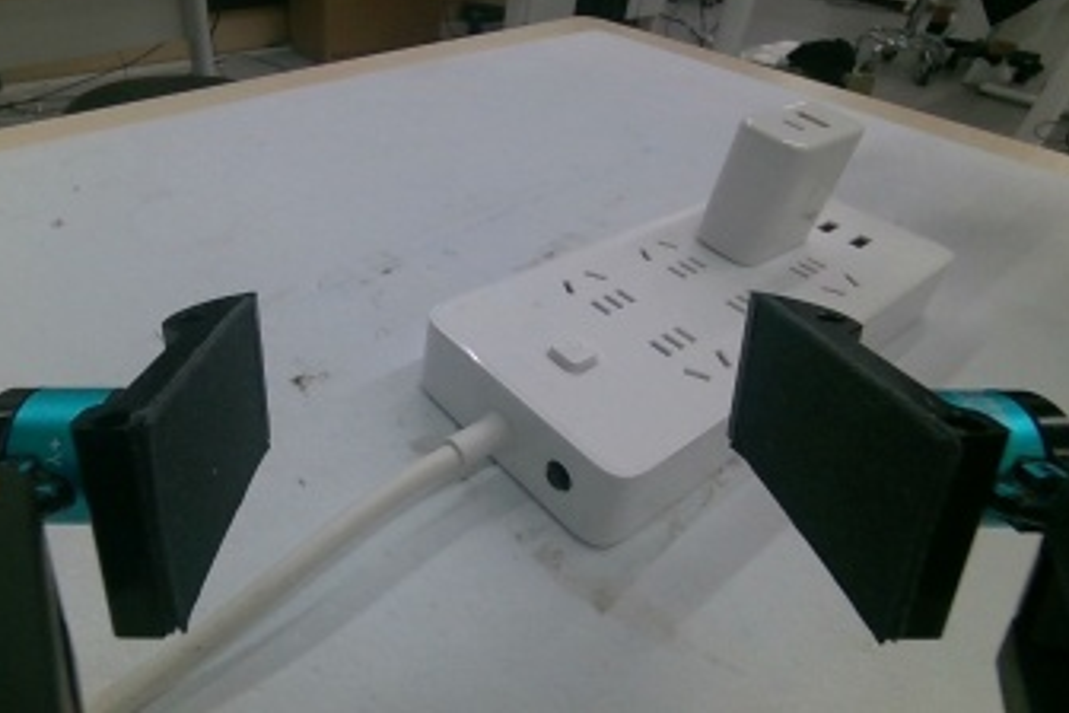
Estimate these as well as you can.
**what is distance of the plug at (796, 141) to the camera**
23.6 cm

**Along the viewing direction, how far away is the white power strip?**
20.8 cm

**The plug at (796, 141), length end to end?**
6.3 cm

